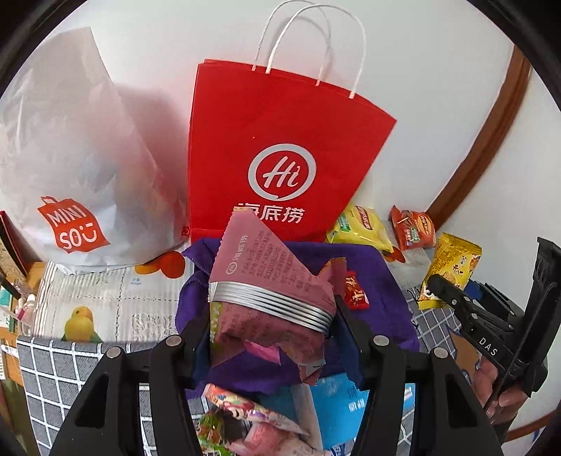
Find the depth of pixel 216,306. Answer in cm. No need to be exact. 8 centimetres
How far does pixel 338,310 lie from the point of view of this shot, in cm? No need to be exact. 9 centimetres
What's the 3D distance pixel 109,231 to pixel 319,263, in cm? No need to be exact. 32 centimetres
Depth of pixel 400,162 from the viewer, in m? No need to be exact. 0.41 metres
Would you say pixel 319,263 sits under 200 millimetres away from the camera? no
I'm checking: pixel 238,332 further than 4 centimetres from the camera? yes
